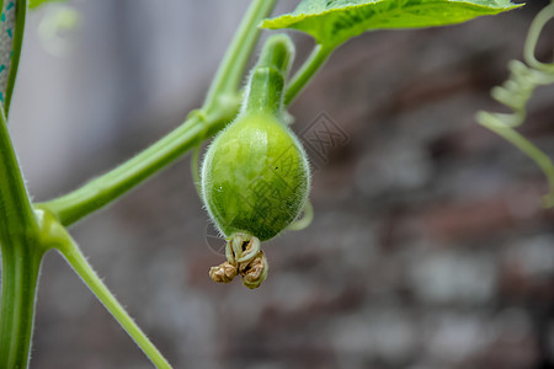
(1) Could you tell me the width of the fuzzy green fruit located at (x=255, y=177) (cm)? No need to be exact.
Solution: 4cm
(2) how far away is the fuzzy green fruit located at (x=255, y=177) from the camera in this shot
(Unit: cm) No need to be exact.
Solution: 34cm
